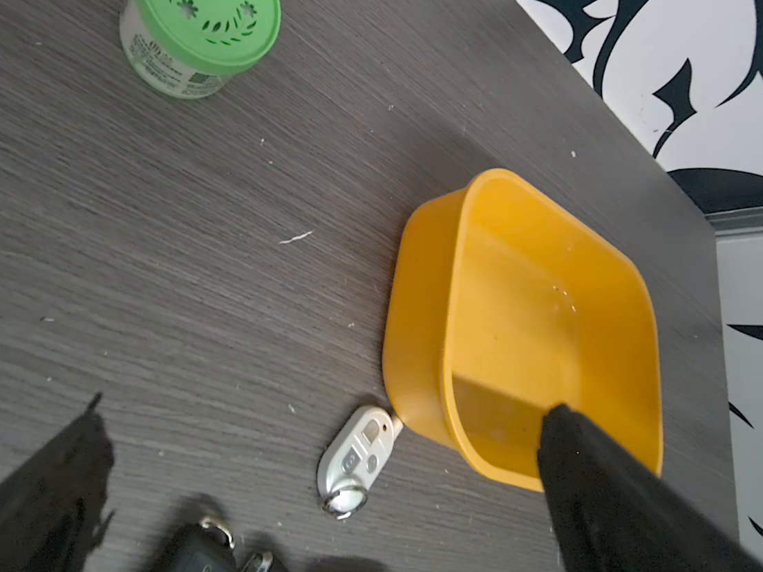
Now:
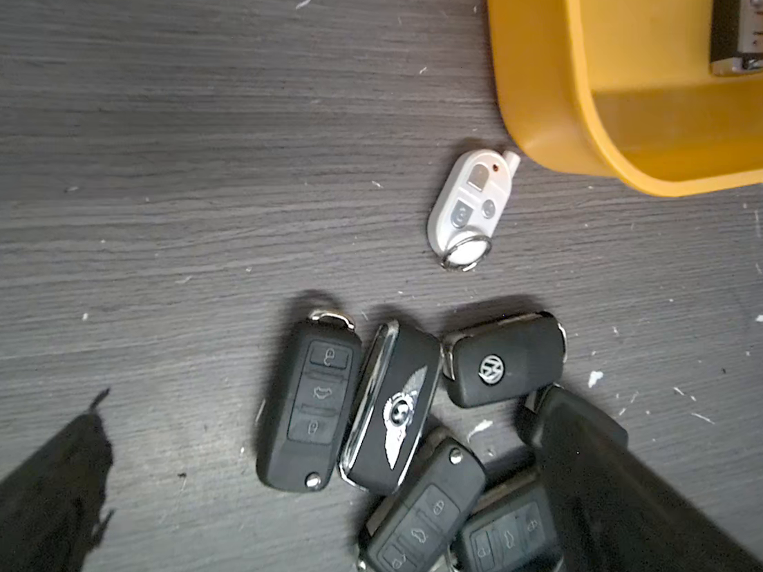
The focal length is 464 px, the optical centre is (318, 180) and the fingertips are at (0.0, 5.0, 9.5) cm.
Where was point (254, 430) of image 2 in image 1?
out of view
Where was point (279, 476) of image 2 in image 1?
out of view
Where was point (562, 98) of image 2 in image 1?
[431, 375]
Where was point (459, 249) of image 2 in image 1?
[340, 495]
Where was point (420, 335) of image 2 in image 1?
out of view
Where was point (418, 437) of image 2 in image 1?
out of view
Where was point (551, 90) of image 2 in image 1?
[424, 366]
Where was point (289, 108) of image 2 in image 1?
[248, 317]
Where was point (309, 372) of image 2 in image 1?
out of view
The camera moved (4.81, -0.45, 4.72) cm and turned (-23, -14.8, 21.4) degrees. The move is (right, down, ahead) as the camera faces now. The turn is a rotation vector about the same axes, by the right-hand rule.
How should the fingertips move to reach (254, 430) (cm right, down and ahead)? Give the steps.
In image 1: out of view, so can't triangulate
Depth by eye: about 19.9 cm
Right of the camera: about -2.8 cm
Down from the camera: about 10.1 cm
Offset = (right, down, depth) - fingertips = (-2.8, 10.1, 19.9) - (0.0, 5.0, 9.5) = (-2.8, 5.1, 10.4) cm
Would closing now pinch that exact spot? no
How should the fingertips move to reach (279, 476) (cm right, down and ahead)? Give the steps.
In image 1: out of view, so can't triangulate
Depth by eye: about 18.5 cm
Right of the camera: about -1.6 cm
Down from the camera: about 11.1 cm
Offset = (right, down, depth) - fingertips = (-1.6, 11.1, 18.5) - (0.0, 5.0, 9.5) = (-1.6, 6.1, 9.0) cm
Would closing now pinch that exact spot? no
